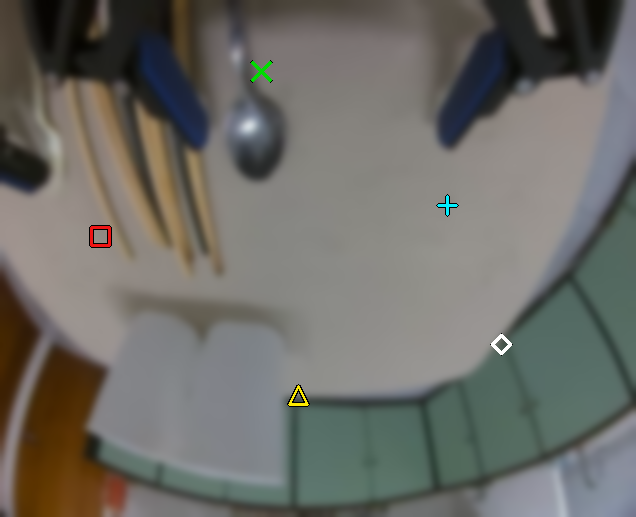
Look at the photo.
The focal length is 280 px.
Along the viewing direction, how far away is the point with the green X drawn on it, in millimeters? About 99 millimetres from the camera.
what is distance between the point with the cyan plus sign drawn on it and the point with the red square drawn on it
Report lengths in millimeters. The distance is about 230 millimetres.
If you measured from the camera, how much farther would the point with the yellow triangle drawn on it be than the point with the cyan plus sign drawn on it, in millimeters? Looks like 179 millimetres.
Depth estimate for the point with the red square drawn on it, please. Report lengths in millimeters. 158 millimetres.
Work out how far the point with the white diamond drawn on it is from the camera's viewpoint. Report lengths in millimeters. Its depth is about 1218 millimetres.
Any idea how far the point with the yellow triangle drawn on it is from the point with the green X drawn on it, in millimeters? About 336 millimetres apart.
